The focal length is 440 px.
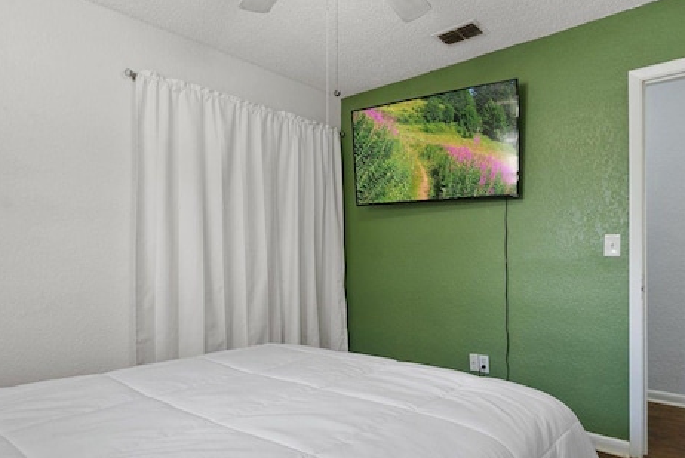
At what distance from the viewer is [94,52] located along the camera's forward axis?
8.09 ft

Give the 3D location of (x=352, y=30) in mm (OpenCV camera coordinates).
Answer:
(66, -1139, 2634)

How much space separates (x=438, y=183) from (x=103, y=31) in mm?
2064

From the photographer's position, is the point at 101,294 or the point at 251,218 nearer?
the point at 101,294

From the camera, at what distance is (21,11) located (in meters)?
2.26

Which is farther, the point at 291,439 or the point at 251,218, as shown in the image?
the point at 251,218

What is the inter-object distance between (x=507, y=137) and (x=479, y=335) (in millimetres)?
1270

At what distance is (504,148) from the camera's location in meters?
2.63

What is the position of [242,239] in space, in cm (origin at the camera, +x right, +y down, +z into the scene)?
(-62, 7, 289)

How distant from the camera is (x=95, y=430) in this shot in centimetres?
113

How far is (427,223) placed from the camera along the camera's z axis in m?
3.16

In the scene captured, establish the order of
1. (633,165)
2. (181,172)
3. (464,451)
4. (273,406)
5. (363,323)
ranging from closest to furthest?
(464,451)
(273,406)
(633,165)
(181,172)
(363,323)

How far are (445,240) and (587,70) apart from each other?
1.33 m

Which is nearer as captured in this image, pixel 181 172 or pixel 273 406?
pixel 273 406

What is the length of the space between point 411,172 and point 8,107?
2187mm

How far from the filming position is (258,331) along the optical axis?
9.66 feet

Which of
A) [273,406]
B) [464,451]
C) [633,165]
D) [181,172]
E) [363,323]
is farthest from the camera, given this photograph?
[363,323]

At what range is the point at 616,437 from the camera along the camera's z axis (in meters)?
2.26

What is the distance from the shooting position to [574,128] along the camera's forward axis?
8.16 ft

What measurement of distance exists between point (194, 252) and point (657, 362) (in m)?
3.38

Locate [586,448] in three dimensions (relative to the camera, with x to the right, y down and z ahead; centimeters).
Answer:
(71, 64, 121)

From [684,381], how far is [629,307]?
1416 millimetres

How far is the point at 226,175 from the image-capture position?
9.59 feet
